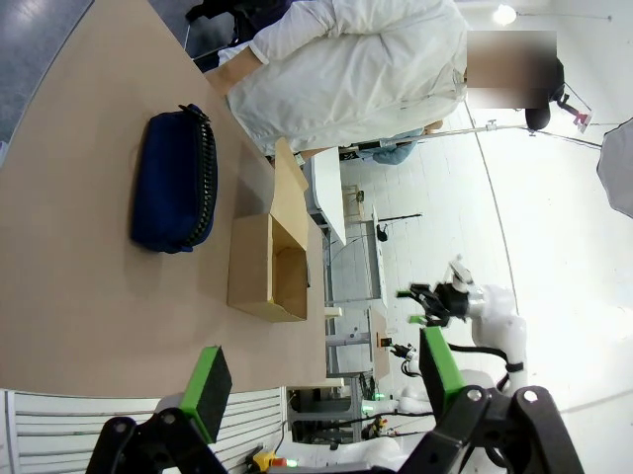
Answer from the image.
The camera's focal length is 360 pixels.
Of the spot at (535, 238) and the spot at (304, 97), the camera is closer to the spot at (304, 97).
Seen from the camera, the spot at (266, 145) lies further off than the spot at (146, 332) by about 0.544 m.
The z-distance from the camera to the spot at (592, 426) is 2.895 m.
The camera sees the spot at (135, 407) at a depth of 0.527 m.
The spot at (272, 52) has a depth from the camera of 0.716 m.
The spot at (592, 426) and the spot at (535, 238) are 2.467 m apart.
